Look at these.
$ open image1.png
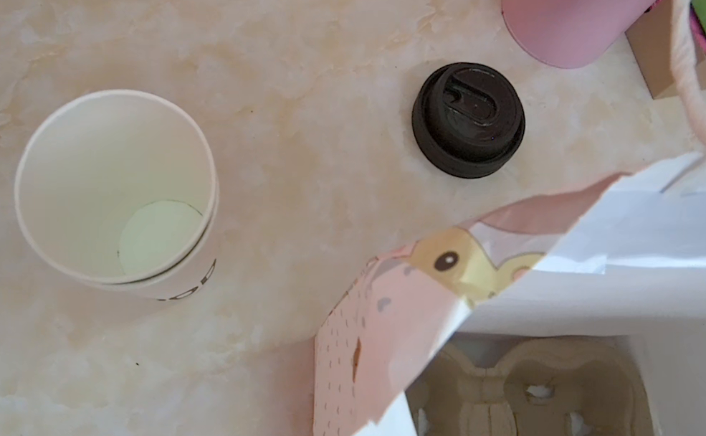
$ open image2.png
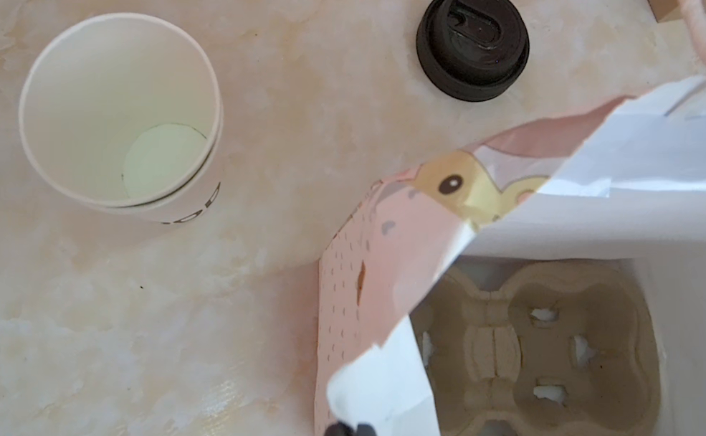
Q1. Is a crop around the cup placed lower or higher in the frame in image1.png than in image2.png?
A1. Lower

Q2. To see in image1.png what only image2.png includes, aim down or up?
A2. Down

